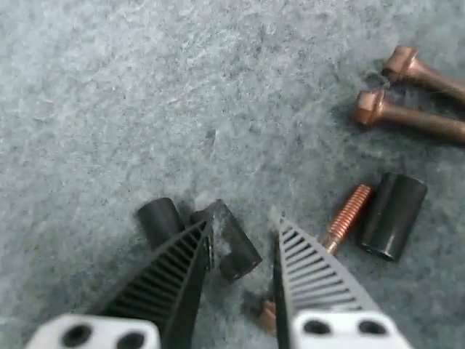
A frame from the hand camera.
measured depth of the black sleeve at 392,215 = 13.0 centimeters
